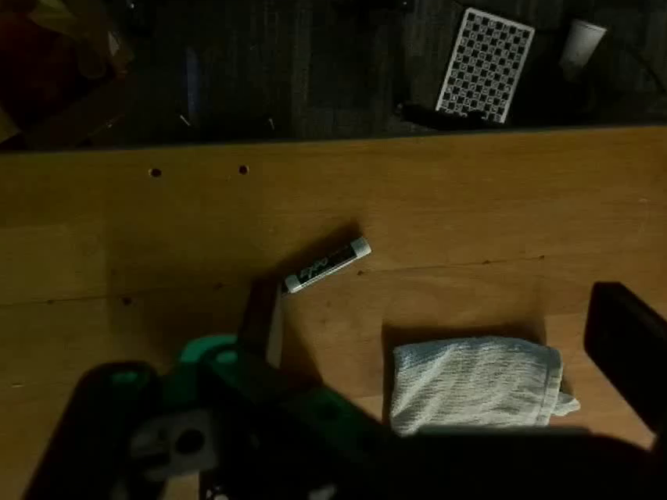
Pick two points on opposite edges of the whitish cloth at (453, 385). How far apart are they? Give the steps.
Actual span ≈ 19.4 cm
Edges: (394, 389), (561, 378)
Span in pixels = √((561 − 394)² + (389 − 378)²) = 167 px
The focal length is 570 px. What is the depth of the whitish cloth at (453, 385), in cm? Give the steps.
Distance = focal length × actual span ÷ span in pixels = 570 × 19.4 ÷ 167 = 66.2 cm
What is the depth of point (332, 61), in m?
1.418
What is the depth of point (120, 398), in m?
0.100
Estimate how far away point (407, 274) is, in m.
0.618
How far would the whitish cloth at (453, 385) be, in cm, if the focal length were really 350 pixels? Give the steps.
Distance = focal length × actual span ÷ span in pixels = 350 × 19.4 ÷ 167 = 40.7 cm
